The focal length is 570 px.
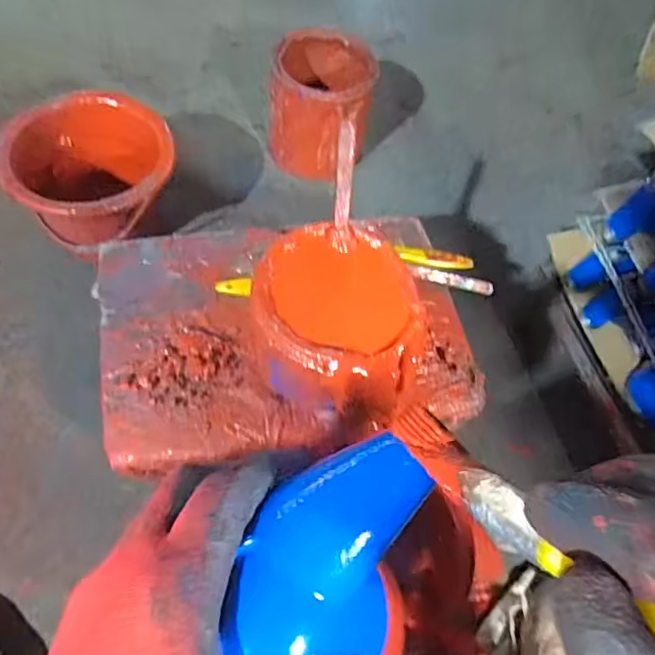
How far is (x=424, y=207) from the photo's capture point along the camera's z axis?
1039 millimetres

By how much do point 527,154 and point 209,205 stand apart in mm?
612

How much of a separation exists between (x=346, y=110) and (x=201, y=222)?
29.2cm

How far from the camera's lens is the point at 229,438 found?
549 millimetres

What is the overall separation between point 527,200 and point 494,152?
139 millimetres

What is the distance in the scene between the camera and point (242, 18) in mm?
1207

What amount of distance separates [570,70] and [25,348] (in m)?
1.194

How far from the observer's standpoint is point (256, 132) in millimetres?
1048

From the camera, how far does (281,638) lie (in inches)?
7.86

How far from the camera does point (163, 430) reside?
548mm

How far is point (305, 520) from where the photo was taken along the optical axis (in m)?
0.214

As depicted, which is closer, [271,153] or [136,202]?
[136,202]

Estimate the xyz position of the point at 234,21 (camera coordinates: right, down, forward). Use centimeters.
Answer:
(-19.8, -64.7, 120.5)

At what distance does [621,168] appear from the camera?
1.035 m

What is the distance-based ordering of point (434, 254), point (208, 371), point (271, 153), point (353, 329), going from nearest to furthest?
point (353, 329)
point (208, 371)
point (434, 254)
point (271, 153)

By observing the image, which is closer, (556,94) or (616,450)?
(616,450)

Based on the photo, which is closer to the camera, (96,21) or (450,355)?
(450,355)

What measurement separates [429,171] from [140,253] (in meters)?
0.593

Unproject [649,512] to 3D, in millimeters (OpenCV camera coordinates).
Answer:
(75, 43, 132)

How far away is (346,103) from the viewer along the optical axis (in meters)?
0.856

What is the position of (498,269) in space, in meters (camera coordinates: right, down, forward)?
(0.281, -0.096, 0.936)

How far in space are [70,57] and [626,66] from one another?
3.740 feet

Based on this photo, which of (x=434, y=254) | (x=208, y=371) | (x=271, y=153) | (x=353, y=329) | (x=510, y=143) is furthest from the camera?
(x=510, y=143)
